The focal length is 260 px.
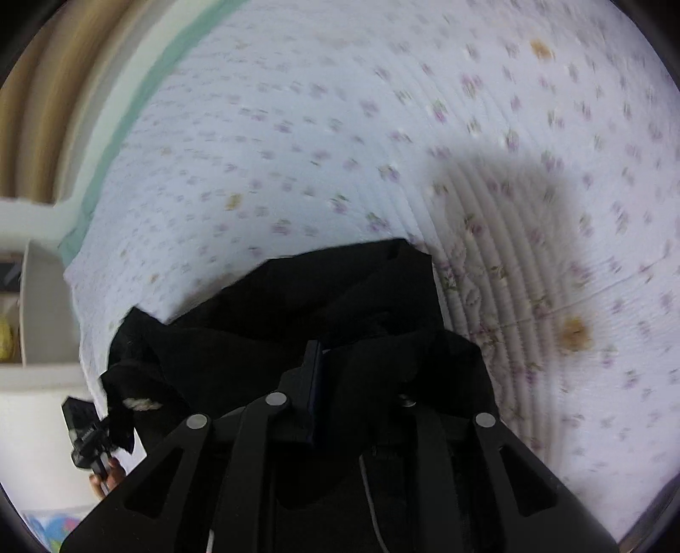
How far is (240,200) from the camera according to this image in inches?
9.72

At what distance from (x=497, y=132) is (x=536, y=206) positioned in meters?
0.058

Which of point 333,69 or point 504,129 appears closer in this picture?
point 504,129

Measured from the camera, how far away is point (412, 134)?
16.5cm

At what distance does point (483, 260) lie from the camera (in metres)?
0.146

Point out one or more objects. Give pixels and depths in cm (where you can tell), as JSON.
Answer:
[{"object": "black garment", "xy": [349, 294]}, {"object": "quilt", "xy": [298, 149], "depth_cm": 21.5}, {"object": "white shelf", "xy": [26, 306]}]

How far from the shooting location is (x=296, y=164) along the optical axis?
216 millimetres

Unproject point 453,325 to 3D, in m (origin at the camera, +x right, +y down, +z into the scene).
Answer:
(0.077, 0.028, 0.163)

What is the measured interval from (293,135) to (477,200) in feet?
0.573

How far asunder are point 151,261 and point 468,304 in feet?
1.453

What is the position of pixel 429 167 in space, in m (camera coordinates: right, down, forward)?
(0.062, -0.081, 0.161)

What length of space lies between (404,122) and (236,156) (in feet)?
0.618

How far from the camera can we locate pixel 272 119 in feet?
0.755

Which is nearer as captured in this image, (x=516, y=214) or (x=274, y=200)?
(x=516, y=214)

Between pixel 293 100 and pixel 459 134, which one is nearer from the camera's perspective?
pixel 459 134

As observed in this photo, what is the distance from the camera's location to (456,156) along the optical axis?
0.494 feet

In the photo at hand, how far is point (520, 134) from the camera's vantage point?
12.5 centimetres

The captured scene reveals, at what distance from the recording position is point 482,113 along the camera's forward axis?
0.449 ft
